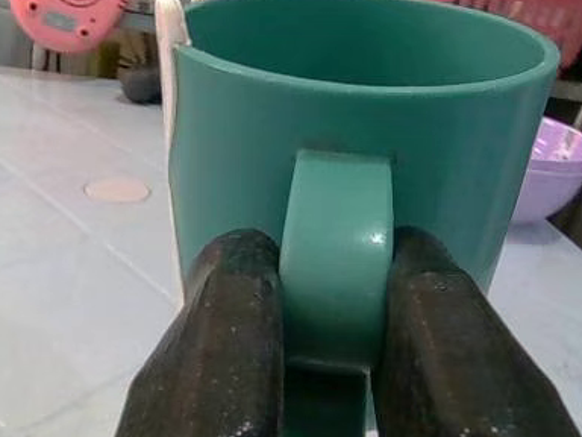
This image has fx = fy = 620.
Question: Out of pixel (187, 188) and pixel (269, 105), which is closer in?
Answer: The nearer one is pixel (269, 105).

Question: Hey, which is nearer the camera, pixel (385, 408) or pixel (172, 141)?
Answer: Pixel (385, 408) is the nearer one.

Question: In this picture, how far from the camera is pixel (217, 132)?
Answer: Looks like 4.1 inches.

Question: Tell me the distance between the camera and pixel (140, 314).
Answer: Maybe 12.4 inches.

Question: Can you tell how far pixel (576, 316) is from the camera?
Answer: That's 16.4 inches.

Question: Work out how far pixel (217, 132) is from pixel (172, 141).
Answer: It's about 0.8 inches.

